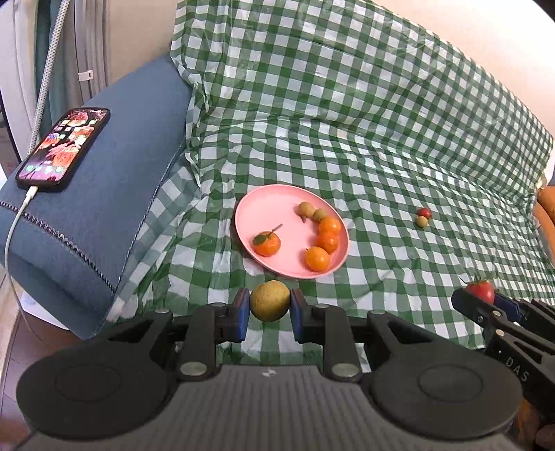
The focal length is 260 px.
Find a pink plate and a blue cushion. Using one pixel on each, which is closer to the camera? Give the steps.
Pink plate: at (266, 207), depth ≈ 46.5 cm
Blue cushion: at (72, 273), depth ≈ 19.1 cm
Depths: 19.1 < 46.5
Answer: blue cushion
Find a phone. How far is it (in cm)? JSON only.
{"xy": [54, 157], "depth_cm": 20.8}
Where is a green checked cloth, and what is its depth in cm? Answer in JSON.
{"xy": [342, 101], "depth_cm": 63.2}
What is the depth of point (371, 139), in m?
0.73
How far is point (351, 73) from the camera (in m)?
0.59
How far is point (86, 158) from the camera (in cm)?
23.9
